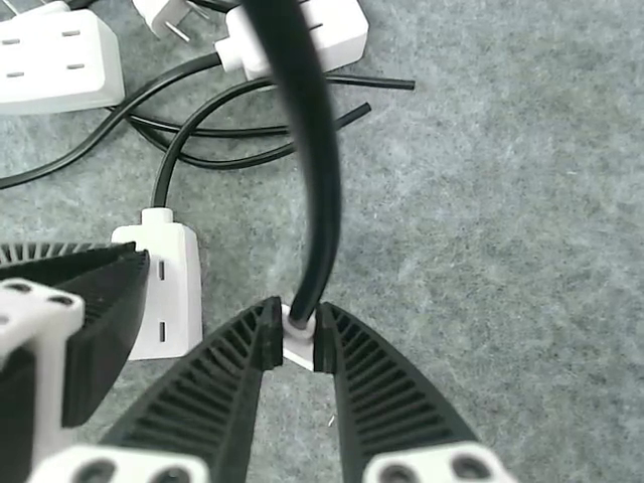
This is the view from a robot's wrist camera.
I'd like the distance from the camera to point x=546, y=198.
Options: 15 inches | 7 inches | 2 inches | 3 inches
7 inches
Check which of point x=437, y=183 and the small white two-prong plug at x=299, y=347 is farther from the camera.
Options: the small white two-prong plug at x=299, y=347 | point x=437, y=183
point x=437, y=183
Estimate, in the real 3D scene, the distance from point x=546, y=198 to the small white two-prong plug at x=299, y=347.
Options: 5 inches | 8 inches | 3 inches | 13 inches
5 inches
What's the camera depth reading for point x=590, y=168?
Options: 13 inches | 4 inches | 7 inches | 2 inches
7 inches
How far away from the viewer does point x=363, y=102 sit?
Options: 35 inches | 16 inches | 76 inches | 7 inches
7 inches
